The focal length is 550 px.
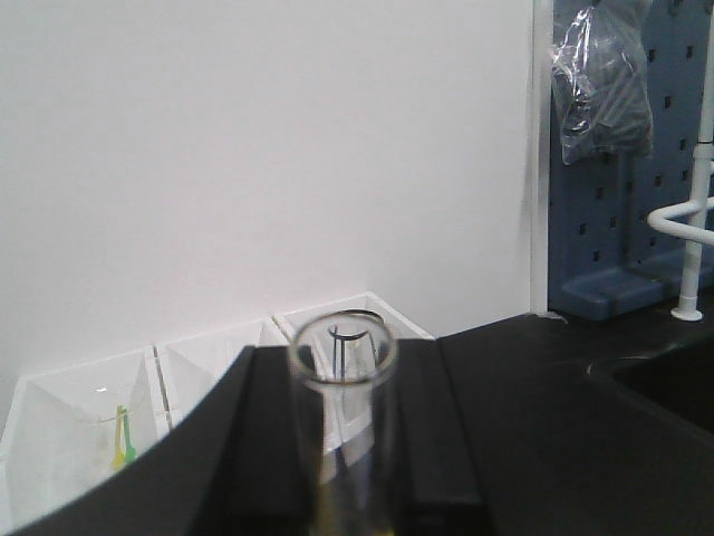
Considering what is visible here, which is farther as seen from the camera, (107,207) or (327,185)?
(327,185)

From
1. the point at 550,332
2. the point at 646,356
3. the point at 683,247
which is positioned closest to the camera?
the point at 646,356

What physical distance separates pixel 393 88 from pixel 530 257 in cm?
39.4

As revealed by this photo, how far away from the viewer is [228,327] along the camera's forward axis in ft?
2.491

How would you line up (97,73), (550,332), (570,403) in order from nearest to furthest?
(97,73) → (570,403) → (550,332)

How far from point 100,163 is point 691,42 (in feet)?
3.128

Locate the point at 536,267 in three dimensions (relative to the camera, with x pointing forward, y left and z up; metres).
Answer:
(0.957, -0.332, -0.040)

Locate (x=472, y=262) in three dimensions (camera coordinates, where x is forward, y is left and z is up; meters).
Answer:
(0.907, -0.211, -0.031)

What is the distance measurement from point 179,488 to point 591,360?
847mm

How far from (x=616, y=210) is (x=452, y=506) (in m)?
1.012

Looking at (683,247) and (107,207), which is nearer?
(107,207)

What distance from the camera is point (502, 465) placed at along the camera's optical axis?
80 mm

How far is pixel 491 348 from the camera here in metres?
0.869

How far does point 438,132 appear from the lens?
2.694ft

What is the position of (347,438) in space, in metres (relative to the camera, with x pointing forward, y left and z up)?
(0.094, 0.000, -0.033)

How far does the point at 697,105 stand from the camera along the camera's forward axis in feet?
3.234

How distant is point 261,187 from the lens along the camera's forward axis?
731 millimetres

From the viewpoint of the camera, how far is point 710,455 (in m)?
0.602

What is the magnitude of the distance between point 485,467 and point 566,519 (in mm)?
13

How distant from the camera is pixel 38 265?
2.110 feet

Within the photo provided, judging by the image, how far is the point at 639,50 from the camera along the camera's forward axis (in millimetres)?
849

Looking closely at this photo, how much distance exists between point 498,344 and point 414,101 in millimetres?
402

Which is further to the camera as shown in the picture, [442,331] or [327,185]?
[442,331]
